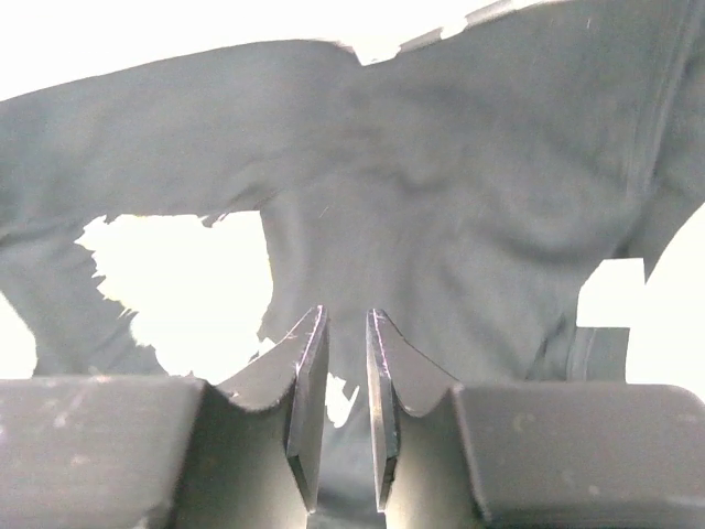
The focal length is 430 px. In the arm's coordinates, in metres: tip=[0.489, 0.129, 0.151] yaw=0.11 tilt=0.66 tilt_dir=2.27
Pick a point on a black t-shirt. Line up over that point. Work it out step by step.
Black t-shirt: pixel (446, 186)
Where the gripper would land: (436, 227)
Offset right in the image ≈ 0.005 m
Offset up in the image ≈ 0.026 m
Image right, in the arm's axes = (cos(yaw), sin(yaw)) = (cos(0.11), sin(0.11)) = (0.994, 0.110)
Image up, in the arm's axes = (-sin(yaw), cos(yaw)) = (-0.110, 0.994)
Move = offset right · image right + offset up · image up = 0.005 · (0.994, 0.110) + 0.026 · (-0.110, 0.994) = (0.002, 0.026) m
New position = tip + move = (0.489, 0.129) + (0.002, 0.026) = (0.491, 0.155) m
Length of the move = √(0.002² + 0.026²) = 0.026 m
Lined up before moving (within 0.02 m)? 0.026 ≥ 0.02, so no
